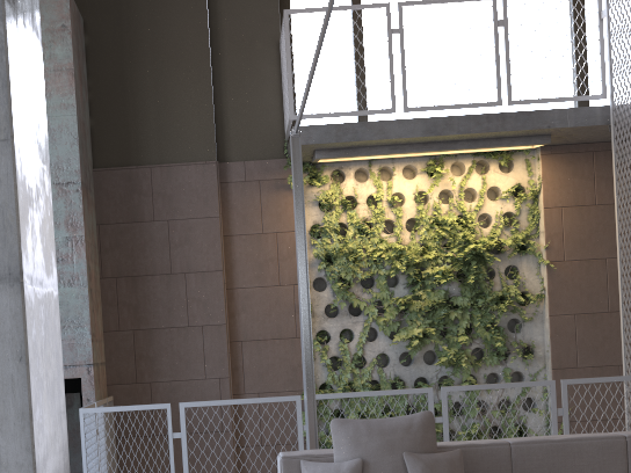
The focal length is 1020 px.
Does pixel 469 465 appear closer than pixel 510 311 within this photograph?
Yes

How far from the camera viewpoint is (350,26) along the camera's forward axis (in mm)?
10141

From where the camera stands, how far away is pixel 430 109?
905cm

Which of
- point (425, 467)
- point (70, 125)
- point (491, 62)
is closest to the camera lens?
point (425, 467)

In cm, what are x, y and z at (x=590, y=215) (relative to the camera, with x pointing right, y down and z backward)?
(255, -17, -990)

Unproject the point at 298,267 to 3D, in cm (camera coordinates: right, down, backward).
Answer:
(-11, 20, -645)

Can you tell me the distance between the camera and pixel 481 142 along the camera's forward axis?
30.6ft

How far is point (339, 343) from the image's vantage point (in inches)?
385

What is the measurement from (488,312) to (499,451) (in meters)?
4.47

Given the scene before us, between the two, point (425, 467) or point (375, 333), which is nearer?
point (425, 467)

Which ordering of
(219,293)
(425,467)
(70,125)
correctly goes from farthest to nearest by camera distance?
(219,293)
(70,125)
(425,467)

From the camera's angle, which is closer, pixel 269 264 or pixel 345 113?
pixel 345 113

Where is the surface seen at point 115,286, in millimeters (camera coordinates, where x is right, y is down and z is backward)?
(-1868, 464, -9422)

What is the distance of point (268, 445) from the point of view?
9.50 m

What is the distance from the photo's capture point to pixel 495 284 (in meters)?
9.95

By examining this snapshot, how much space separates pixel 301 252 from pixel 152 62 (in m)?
3.90

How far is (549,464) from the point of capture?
5.51m

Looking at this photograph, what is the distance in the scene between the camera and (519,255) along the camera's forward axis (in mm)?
10002

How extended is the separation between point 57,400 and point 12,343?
1.31 ft

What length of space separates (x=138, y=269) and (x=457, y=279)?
304cm

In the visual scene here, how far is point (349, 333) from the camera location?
32.8 feet

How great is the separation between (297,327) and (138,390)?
1613mm

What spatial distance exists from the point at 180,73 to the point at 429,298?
3.15 metres
